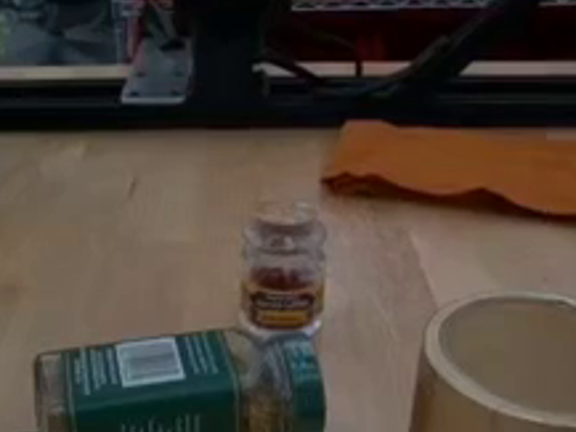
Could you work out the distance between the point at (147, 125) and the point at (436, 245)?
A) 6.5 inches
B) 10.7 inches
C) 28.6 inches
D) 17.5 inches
B
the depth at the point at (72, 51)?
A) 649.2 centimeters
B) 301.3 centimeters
B
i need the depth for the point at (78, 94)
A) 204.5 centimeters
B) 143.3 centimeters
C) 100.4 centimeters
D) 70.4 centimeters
D
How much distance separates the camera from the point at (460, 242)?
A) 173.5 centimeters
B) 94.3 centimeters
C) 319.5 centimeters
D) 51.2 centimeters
D
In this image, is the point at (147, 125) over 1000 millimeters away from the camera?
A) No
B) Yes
A
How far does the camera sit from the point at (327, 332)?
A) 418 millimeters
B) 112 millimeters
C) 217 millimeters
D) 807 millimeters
A
